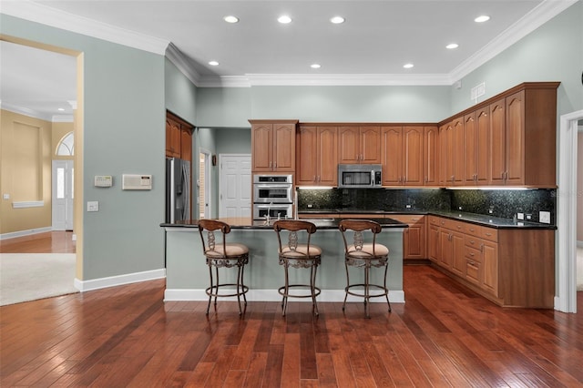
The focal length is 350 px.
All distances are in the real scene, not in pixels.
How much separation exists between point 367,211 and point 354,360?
387cm

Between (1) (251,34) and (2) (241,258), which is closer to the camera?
(2) (241,258)

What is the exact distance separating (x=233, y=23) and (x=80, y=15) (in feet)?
6.31

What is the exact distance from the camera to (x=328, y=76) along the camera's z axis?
21.6 ft

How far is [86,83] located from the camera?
4602 mm

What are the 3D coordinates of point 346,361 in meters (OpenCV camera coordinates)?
(0.42, 1.29, 2.68)

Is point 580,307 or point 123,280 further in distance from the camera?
point 123,280

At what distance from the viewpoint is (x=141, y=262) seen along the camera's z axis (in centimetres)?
504

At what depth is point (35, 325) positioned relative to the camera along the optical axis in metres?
3.40

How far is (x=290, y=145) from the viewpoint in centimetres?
643

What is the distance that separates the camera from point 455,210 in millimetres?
6484

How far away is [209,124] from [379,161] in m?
3.38

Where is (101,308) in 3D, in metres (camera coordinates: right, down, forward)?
(-2.13, 1.28, 3.91)

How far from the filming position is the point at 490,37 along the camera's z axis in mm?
4906

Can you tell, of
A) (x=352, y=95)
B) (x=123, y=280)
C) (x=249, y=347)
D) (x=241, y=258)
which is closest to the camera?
(x=249, y=347)

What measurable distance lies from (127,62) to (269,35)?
2034 mm

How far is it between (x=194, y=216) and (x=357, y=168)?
3226mm

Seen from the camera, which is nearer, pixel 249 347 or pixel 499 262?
pixel 249 347

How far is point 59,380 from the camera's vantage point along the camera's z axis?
242 centimetres

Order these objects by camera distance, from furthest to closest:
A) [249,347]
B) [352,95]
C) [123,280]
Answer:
[352,95] → [123,280] → [249,347]

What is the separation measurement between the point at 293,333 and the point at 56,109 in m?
9.61

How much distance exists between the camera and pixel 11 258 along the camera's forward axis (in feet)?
21.0

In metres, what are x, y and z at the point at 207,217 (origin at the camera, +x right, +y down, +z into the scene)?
(-1.86, 0.51, 7.68)
